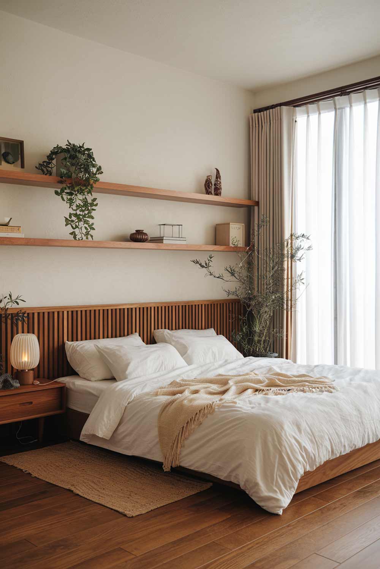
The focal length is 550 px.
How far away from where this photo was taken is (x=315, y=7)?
12.8 feet

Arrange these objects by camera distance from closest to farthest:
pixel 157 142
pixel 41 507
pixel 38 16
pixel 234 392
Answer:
pixel 41 507, pixel 234 392, pixel 38 16, pixel 157 142

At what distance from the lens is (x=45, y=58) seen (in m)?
4.18

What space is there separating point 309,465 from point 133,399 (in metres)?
1.17

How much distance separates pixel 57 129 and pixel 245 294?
8.12ft

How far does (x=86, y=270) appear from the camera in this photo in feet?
14.7

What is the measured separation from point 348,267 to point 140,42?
262cm

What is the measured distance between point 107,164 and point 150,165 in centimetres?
46

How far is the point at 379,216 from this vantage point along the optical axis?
15.4 ft

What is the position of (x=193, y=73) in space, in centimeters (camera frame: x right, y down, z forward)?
(4, -200, 524)

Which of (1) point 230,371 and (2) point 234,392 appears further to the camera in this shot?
(1) point 230,371

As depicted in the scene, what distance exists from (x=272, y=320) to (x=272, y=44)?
2564 mm

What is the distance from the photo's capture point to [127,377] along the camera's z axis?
12.7 ft

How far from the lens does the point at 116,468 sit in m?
3.40

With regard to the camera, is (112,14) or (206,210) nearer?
(112,14)

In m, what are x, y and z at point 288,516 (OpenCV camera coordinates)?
(0.49, 1.15, 2.73)

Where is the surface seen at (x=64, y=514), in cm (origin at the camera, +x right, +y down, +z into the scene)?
(-63, 115, 277)

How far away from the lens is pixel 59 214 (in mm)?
4297

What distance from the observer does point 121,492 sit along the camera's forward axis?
3.02 metres

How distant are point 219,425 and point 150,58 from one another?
11.1 ft

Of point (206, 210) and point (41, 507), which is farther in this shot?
point (206, 210)

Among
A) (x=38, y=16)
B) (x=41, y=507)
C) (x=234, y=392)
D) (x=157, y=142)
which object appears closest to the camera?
(x=41, y=507)

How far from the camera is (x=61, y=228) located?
430cm
